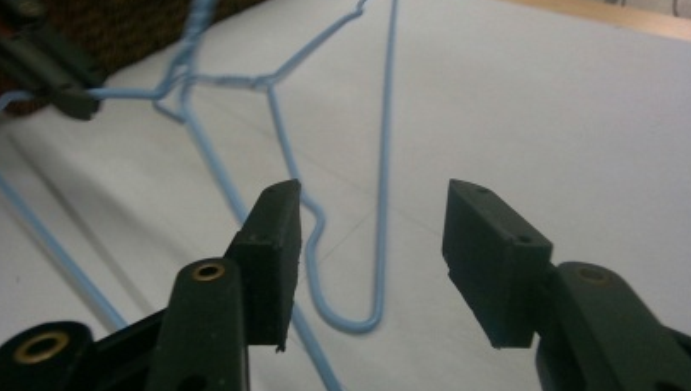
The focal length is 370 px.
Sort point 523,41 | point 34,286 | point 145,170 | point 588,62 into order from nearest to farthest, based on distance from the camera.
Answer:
point 34,286 < point 145,170 < point 588,62 < point 523,41

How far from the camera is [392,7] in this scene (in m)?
0.393

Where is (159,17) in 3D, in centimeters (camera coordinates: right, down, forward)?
(-17.5, -16.7, 34.0)

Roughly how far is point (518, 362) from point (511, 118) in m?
0.171

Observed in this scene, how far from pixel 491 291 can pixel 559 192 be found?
0.171 m

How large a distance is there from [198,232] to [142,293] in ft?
0.142

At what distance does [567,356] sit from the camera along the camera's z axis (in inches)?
2.47

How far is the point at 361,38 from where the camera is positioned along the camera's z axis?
354 mm

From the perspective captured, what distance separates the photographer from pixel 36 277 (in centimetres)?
20.0

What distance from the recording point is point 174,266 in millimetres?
201

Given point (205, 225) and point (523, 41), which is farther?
point (523, 41)

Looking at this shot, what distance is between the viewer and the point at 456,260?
0.094m

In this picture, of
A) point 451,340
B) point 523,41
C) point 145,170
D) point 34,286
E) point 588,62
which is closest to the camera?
point 451,340

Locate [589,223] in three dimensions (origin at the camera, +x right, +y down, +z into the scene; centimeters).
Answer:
(13.4, 1.5, 20.4)

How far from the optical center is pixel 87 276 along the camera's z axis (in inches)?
7.84

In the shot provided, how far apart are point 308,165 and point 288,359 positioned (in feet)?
0.403

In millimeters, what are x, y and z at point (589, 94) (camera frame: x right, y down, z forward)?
(183, -76, 278)

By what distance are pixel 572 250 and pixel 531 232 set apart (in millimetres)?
145

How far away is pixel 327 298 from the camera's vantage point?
7.26 inches

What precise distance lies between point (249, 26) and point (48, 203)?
0.251 m

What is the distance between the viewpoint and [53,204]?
23.5 centimetres

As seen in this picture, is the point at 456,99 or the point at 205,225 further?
the point at 456,99

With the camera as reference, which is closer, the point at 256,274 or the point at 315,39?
the point at 256,274
